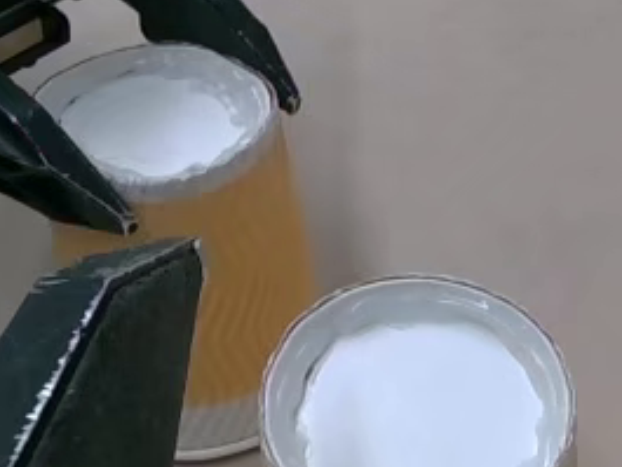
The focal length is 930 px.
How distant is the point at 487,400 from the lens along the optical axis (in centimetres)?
15.5

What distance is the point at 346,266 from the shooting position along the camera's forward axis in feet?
0.909

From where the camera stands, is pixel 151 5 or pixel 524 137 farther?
pixel 524 137

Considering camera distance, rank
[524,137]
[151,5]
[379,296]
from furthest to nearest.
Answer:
1. [524,137]
2. [151,5]
3. [379,296]

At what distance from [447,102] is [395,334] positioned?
0.177 meters

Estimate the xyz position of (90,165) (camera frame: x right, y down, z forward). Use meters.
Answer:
(-0.043, -0.013, 0.188)

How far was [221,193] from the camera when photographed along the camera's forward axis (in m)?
0.197

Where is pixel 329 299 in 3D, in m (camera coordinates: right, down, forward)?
(0.004, 0.012, 0.167)

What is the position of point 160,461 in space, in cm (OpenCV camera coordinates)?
(-1.4, 2.1, 8.9)

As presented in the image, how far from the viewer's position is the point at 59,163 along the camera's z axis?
0.184m

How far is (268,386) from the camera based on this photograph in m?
0.157

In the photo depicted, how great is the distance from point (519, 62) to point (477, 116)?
0.117ft

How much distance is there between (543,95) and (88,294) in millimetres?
272

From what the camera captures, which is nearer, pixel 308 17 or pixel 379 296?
pixel 379 296

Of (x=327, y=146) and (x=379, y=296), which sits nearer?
(x=379, y=296)

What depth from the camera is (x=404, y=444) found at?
0.150m

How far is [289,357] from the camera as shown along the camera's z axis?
0.161m

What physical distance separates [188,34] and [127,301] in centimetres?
16.5

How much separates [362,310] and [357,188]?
0.135 m

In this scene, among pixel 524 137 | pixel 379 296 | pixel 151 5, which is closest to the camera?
pixel 379 296

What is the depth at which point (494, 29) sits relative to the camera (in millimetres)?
357

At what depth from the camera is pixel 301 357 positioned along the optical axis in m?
0.162
